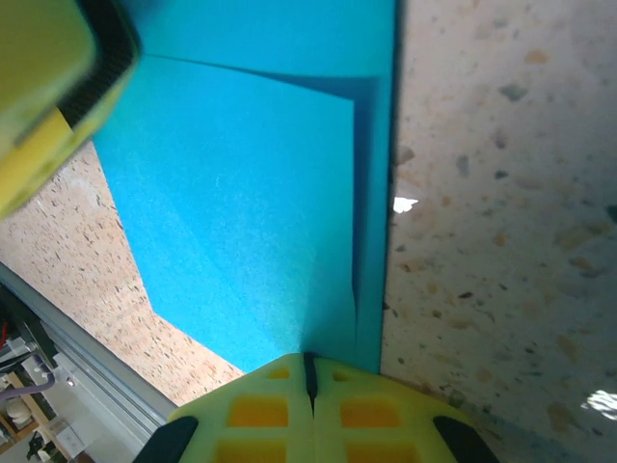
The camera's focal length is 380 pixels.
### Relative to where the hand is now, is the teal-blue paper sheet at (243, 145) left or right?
Looks like left.

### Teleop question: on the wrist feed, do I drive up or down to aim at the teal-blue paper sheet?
Go up.

